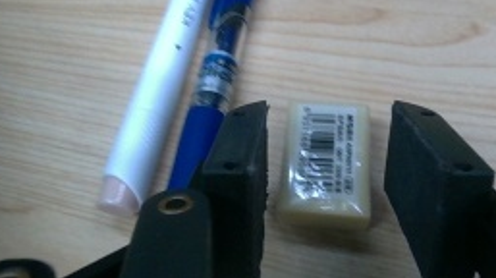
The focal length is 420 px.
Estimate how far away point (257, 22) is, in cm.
15.1
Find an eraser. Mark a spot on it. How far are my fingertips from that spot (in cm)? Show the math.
Where the fingertips would meet: at (320, 143), depth ≈ 11.2 cm
Eraser: at (327, 165), depth ≈ 10.6 cm
Ahead = object depth - fingertip depth = 10.6 - 11.2 = -0.6 cm
Right of the fingertips ≈ 0.1 cm
Down from the fingertips ≈ 0.5 cm
Straight-line distance = √(ahead² + right² + down²) = √((-0.6)² + 0.1² + 0.5²) = 0.8 cm
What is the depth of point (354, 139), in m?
0.11
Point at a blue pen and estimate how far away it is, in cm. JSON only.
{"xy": [222, 53], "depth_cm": 13.0}
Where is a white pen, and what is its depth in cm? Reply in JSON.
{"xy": [174, 41], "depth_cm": 13.3}
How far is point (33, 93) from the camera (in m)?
0.14
